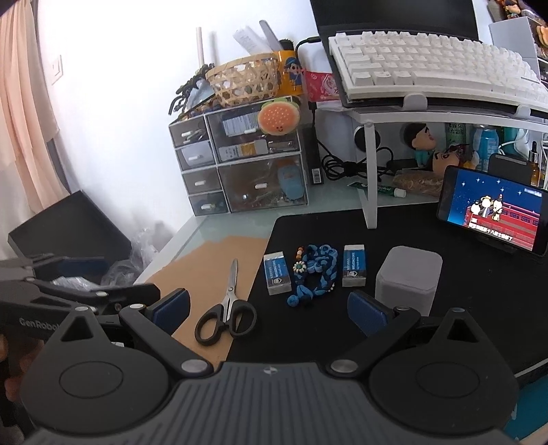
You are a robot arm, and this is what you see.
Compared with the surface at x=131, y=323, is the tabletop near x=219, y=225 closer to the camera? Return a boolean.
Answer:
False
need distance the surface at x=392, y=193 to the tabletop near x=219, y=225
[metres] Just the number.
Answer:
0.305
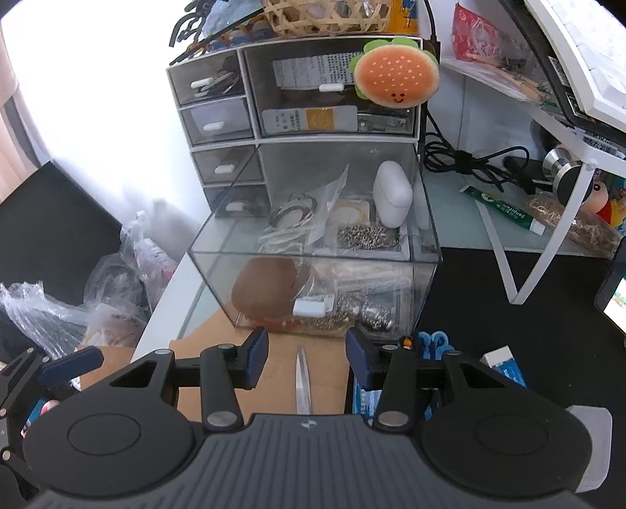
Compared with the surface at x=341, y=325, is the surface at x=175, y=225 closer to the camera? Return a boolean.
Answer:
False
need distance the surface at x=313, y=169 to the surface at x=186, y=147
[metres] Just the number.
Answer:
0.294
